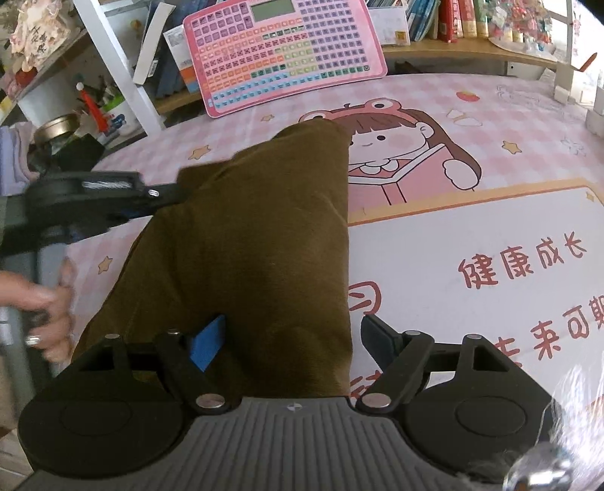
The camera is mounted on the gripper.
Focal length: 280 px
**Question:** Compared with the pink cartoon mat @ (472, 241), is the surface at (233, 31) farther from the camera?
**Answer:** Yes.

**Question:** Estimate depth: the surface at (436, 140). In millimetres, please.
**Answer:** 258mm.

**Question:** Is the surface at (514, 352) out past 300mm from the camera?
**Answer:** No.

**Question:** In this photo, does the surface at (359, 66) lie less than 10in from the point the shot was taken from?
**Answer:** No.

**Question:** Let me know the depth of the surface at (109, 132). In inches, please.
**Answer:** 21.3in.

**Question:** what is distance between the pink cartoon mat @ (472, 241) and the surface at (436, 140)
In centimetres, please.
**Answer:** 13.8cm.

